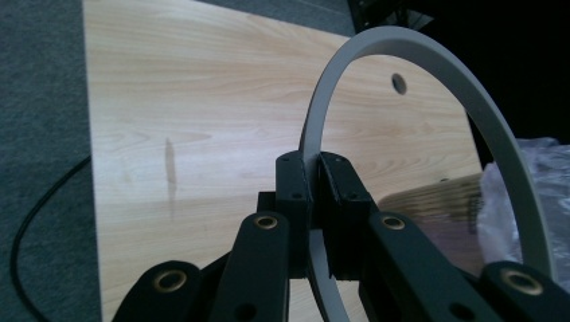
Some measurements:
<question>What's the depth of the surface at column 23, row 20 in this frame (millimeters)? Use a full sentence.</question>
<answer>The camera sees the surface at column 23, row 20 at a depth of 855 mm.</answer>
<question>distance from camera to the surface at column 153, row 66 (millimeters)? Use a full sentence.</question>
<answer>Along the camera's viewing axis, the surface at column 153, row 66 is 350 mm out.</answer>
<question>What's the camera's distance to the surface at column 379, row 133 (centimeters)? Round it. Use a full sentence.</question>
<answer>The surface at column 379, row 133 lies at roughly 54 cm from the camera.</answer>
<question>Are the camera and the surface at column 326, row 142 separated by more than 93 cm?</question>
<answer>No.</answer>
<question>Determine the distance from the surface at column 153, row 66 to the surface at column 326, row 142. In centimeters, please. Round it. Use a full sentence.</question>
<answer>The distance from the surface at column 153, row 66 to the surface at column 326, row 142 is 27 cm.</answer>
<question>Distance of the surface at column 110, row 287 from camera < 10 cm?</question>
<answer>No.</answer>
